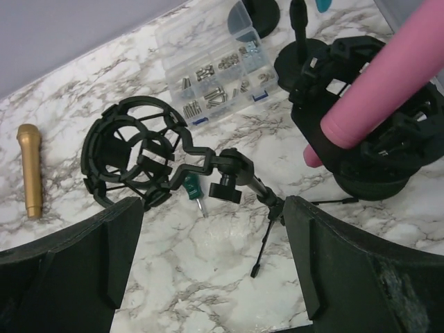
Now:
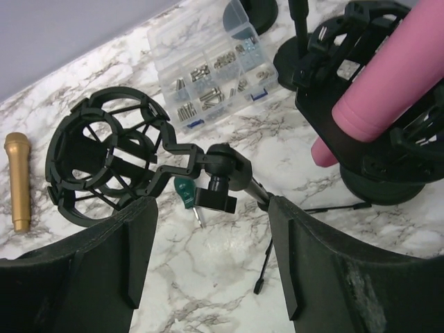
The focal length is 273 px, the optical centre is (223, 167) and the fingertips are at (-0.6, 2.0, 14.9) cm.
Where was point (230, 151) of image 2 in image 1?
[238, 154]
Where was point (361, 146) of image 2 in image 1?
[343, 151]
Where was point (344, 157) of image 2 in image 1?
[327, 161]
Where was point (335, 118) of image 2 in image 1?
[322, 128]
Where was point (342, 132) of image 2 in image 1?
[328, 140]
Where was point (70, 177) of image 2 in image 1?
[105, 172]
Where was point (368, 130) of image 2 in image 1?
[348, 139]
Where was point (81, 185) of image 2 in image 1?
[116, 178]
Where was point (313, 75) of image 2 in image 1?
[306, 91]
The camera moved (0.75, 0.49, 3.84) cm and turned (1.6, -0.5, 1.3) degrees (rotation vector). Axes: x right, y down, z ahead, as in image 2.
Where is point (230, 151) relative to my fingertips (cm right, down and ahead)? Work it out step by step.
Same point in image 1: (238, 154)
Lens distortion: small
With the camera's turn undone = (238, 154) rotated by (-1.6, 0.5, -1.3) degrees = (240, 161)
Disparity in x = 240 - 230 = 10 px
Pixels from centre = 240 - 223 = 17 px
Depth = (focal length * move right - pixels from centre * move ahead) / disparity = (273 * 0.75 - 17 * 3.84) / 10 = (204.75 - 65.28) / 10 = 139.47 / 10 = 13.9 cm
Right of the camera = (x - centre x) * depth / focal length = (230 - 223) * 13.9 / 273 = 0.4 cm
Down from the camera = (y - centre y) * depth / focal length = (151 - 167) * 13.9 / 273 = -0.8 cm
From the fingertips = (right, down, depth) - fingertips = (0.4, -0.8, 13.9) - (-0.6, 2.0, 14.9) = (1.0, -2.8, -1.0) cm
Would closing now pinch that exact spot? no
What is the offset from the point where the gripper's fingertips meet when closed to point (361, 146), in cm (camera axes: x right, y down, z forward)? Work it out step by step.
Same point in image 1: (343, 151)
Lens distortion: small
With the camera's turn undone = (343, 151) rotated by (-1.6, 0.5, -1.3) degrees = (345, 156)
Disparity in x = 345 - 361 = -16 px
Pixels from centre = 345 - 223 = 122 px
Depth = (focal length * move right - pixels from centre * move ahead) / disparity = (273 * 0.75 - 122 * 3.84) / (-16) = (204.75 - 468.48) / (-16) = -263.73 / (-16) = 16.5 cm
Right of the camera = (x - centre x) * depth / focal length = (361 - 223) * 16.5 / 273 = 8.3 cm
Down from the camera = (y - centre y) * depth / focal length = (146 - 167) * 16.5 / 273 = -1.3 cm
From the fingertips = (right, down, depth) - fingertips = (8.3, -1.3, 16.5) - (-0.6, 2.0, 14.9) = (8.9, -3.3, 1.6) cm
Would closing now pinch that exact spot? no
